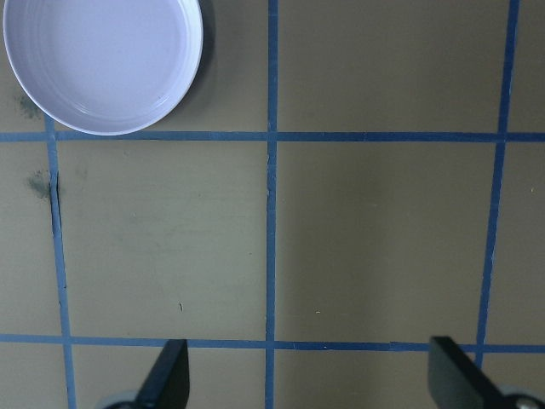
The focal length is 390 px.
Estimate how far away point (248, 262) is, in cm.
44.0
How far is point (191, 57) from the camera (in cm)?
39.0
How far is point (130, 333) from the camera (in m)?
0.459
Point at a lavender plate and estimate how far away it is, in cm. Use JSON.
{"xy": [103, 60], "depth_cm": 40.8}
